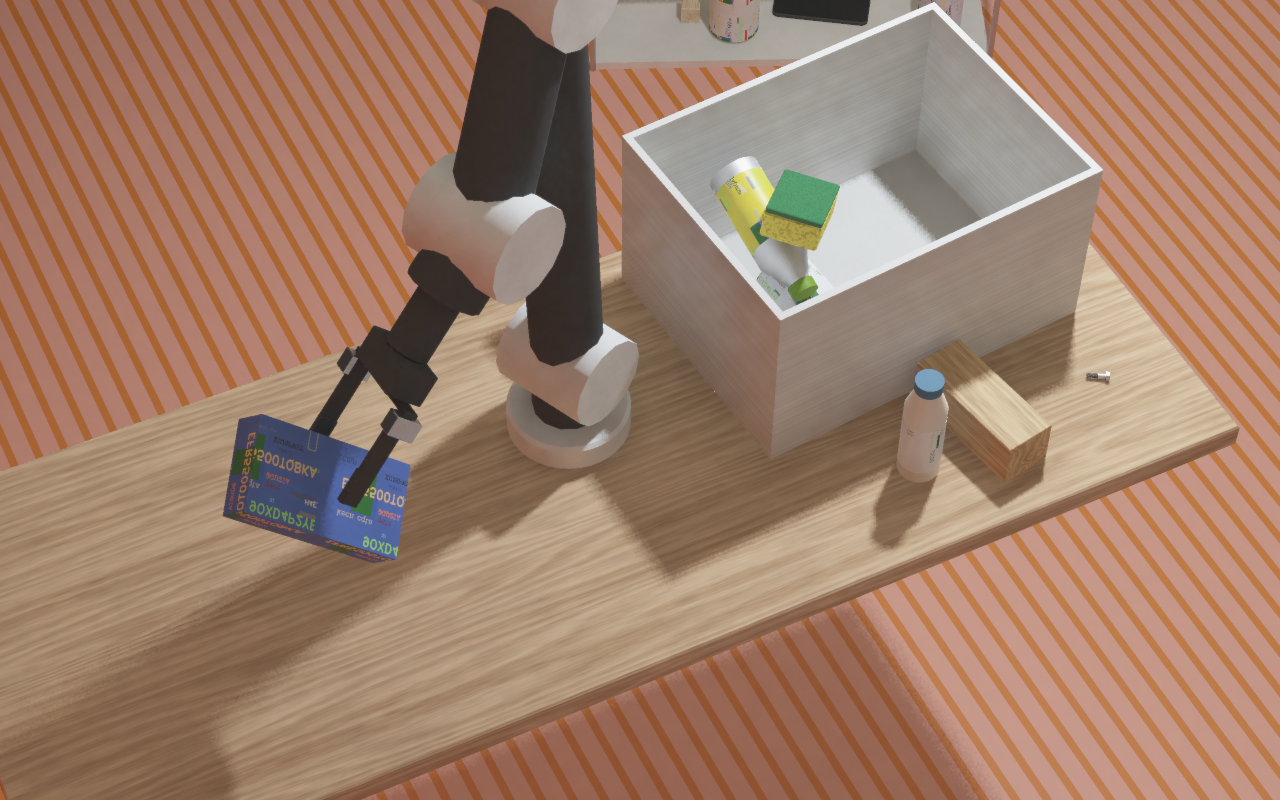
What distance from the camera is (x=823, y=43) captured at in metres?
4.509

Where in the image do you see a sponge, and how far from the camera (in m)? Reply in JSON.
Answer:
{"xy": [799, 210], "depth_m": 2.821}

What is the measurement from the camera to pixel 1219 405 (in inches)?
114.39

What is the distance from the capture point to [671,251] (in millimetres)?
2859

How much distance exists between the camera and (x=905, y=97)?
3.061m

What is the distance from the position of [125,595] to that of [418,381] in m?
0.471

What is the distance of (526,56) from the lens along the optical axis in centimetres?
236.3

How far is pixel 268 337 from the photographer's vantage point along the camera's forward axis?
4.109m

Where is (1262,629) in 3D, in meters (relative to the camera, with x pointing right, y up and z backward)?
(0.863, -0.318, -3.780)

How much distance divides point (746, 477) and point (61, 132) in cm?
193.2

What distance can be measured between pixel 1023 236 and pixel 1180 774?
109.4 cm

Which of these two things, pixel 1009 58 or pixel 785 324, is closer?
pixel 785 324

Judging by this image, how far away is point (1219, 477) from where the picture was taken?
155.53 inches

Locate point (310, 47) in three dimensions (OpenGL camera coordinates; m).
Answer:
(-0.546, 0.584, -4.515)

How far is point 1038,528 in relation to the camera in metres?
3.889

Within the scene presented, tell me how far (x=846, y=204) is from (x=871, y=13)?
153.8 centimetres

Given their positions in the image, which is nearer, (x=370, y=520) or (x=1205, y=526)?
(x=370, y=520)

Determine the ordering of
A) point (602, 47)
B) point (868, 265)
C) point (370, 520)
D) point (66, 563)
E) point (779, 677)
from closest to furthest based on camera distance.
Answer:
1. point (370, 520)
2. point (66, 563)
3. point (868, 265)
4. point (779, 677)
5. point (602, 47)
